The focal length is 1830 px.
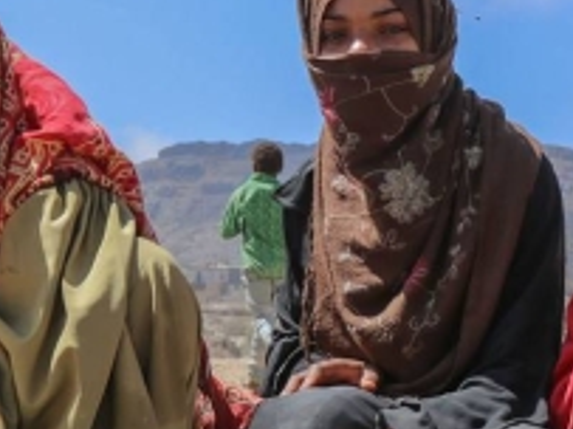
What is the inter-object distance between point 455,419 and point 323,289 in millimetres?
384

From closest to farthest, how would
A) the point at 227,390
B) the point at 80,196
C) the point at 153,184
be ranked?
the point at 80,196 < the point at 227,390 < the point at 153,184

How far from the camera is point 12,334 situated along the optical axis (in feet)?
8.52

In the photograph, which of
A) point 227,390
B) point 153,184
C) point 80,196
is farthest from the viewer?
point 153,184

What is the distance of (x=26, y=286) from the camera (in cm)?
264

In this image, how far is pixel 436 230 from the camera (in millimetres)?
2860

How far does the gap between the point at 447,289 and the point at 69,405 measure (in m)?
0.61

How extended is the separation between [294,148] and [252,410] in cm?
7423

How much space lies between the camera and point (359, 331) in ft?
9.45

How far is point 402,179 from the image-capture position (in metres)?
2.88

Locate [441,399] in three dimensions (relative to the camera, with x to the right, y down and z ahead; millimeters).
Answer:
(227, 273, 2728)

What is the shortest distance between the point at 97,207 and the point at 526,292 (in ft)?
2.17

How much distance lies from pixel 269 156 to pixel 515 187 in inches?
305

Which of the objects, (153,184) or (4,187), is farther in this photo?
(153,184)

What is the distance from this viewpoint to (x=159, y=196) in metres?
72.6

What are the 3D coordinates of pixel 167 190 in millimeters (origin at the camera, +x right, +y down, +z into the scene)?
(-4736, -970, 73259)

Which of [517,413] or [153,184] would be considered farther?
[153,184]

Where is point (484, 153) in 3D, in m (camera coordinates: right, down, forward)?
(0.30, -0.09, 2.88)

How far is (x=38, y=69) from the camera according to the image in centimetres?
291

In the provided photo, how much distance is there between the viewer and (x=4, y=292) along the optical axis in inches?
105

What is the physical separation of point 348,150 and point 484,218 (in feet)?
0.83

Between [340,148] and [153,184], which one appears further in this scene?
[153,184]

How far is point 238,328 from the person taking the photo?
83.9 ft
